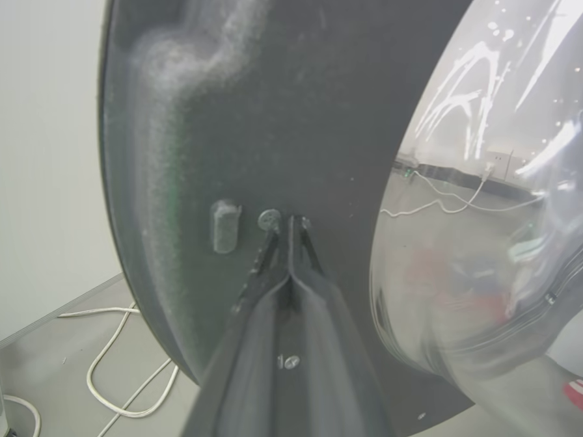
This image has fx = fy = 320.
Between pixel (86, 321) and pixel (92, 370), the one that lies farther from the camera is pixel (86, 321).
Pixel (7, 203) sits 66.4 cm from the camera.
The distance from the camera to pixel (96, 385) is 65.1 cm.
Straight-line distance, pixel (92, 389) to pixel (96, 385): 0.9 cm.
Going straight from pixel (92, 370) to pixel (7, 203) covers 39.2 cm.
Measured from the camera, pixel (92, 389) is 64.7 cm away.
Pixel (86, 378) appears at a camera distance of 66.9 cm.
